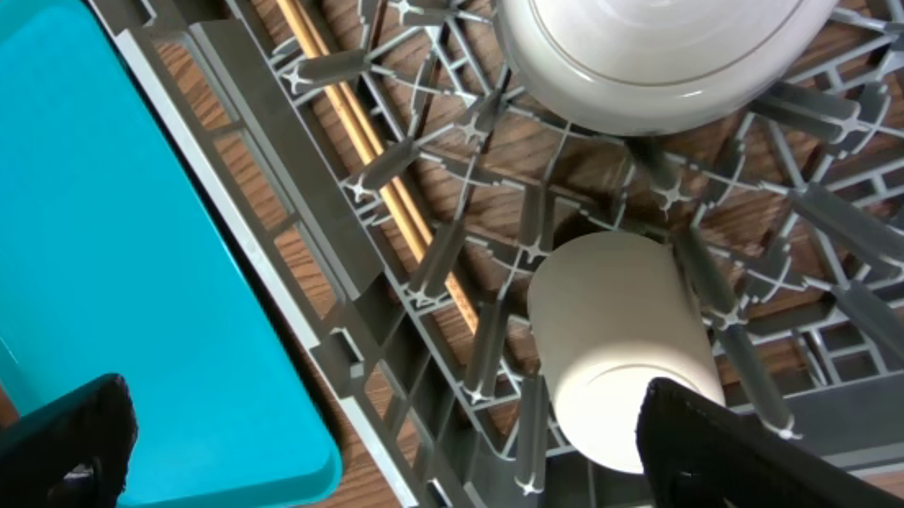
From the fingertips, the distance to the white cup at (619, 330) comes to 12.5 cm.
